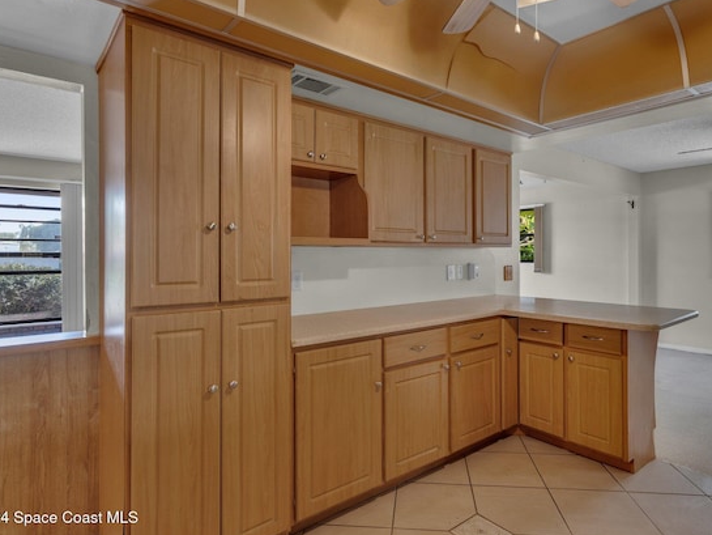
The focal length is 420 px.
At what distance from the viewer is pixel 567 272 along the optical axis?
246 inches

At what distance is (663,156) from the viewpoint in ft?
15.9

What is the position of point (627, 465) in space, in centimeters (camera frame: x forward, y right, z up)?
(244, 162, -117)

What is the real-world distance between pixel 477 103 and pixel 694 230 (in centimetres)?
470

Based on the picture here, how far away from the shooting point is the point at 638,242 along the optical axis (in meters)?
5.83

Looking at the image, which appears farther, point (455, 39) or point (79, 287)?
point (79, 287)

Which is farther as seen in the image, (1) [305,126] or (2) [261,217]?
(1) [305,126]

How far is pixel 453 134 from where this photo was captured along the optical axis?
3.31 meters

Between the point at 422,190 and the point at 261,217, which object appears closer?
the point at 261,217

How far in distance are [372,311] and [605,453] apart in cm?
166

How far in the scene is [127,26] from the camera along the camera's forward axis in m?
1.55

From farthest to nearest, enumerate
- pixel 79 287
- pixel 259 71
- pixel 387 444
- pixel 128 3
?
pixel 79 287, pixel 387 444, pixel 259 71, pixel 128 3

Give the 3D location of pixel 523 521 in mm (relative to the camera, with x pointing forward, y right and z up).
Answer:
(2055, 829, -1251)

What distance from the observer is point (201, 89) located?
5.53 ft

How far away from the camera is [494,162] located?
3.29 meters

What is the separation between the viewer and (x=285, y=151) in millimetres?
1910

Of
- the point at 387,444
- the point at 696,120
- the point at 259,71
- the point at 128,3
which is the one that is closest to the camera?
the point at 128,3

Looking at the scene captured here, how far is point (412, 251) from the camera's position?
3.13 meters

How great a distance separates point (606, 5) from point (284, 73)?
1770mm

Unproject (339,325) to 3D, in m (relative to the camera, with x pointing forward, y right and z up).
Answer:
(2.26, -0.09, -0.30)

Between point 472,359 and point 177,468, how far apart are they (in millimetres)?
1756

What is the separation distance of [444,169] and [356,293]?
108 centimetres

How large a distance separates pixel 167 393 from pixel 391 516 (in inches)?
50.6
